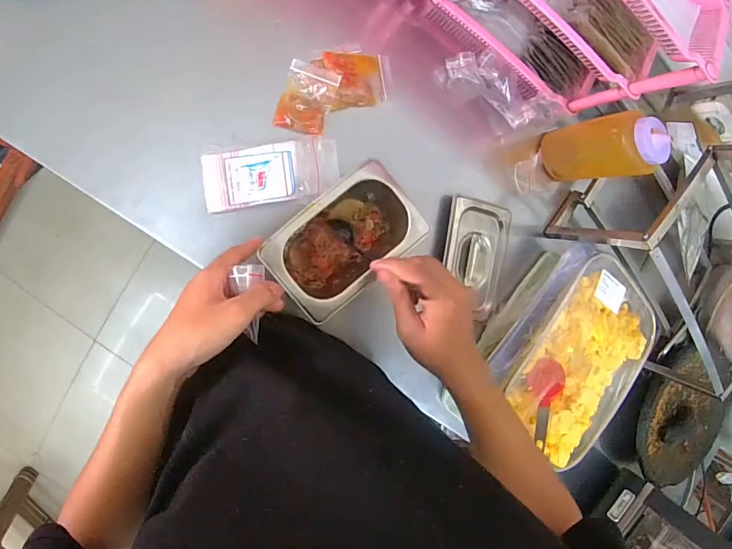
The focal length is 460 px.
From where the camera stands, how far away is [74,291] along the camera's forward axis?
4.366 feet

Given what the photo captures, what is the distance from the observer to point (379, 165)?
0.52 meters

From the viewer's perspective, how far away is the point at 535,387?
58.7cm

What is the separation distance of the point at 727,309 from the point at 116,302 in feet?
5.66

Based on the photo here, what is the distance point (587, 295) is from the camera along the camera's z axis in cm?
60.5

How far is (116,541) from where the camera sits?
0.29m

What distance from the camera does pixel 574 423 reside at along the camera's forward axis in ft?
1.97

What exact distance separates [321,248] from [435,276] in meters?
0.19

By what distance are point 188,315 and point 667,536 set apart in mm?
965

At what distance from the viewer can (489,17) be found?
2.075 ft

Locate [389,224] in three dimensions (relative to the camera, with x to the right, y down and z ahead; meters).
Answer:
(0.031, -0.065, 0.595)

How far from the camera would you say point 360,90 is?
585 mm

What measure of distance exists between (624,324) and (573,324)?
126 mm

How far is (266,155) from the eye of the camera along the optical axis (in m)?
0.56

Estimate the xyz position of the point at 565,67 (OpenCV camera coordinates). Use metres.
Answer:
(0.325, -0.334, 0.623)

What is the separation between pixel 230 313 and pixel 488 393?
0.26 meters

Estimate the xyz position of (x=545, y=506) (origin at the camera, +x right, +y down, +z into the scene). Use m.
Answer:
(0.193, 0.226, 0.395)
